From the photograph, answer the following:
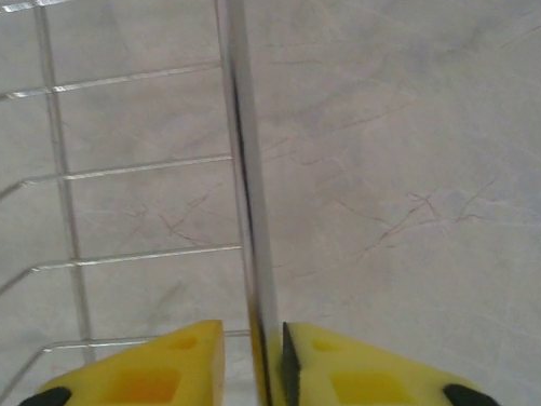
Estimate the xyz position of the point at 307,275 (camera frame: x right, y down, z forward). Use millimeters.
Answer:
(14, 28, 167)

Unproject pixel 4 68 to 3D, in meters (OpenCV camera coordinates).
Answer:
(-0.112, -0.057, 0.170)

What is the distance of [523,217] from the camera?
0.155m

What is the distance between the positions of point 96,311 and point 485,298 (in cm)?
15.4

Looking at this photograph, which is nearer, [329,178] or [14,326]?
[329,178]

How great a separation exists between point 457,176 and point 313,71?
6.4 cm

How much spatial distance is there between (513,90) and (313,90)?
69 mm

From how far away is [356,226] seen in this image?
6.37 inches

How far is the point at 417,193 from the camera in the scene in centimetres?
15.8

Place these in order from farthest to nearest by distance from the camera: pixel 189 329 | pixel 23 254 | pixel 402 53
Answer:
pixel 23 254
pixel 402 53
pixel 189 329

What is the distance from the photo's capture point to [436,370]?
71 mm

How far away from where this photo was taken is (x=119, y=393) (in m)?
0.068

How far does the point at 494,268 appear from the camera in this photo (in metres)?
0.158

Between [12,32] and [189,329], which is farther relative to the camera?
[12,32]

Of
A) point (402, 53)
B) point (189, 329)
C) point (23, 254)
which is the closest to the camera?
point (189, 329)

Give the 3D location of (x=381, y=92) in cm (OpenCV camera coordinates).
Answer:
(4.0, -4.0, 15.4)

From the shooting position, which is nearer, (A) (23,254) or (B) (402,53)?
(B) (402,53)

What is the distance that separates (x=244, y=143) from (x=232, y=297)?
6.2cm

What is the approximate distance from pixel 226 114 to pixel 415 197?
7.7 cm

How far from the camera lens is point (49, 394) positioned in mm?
62

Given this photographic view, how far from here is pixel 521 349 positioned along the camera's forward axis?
161 millimetres

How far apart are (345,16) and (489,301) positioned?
0.382ft

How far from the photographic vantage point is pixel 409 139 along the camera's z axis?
15.5cm
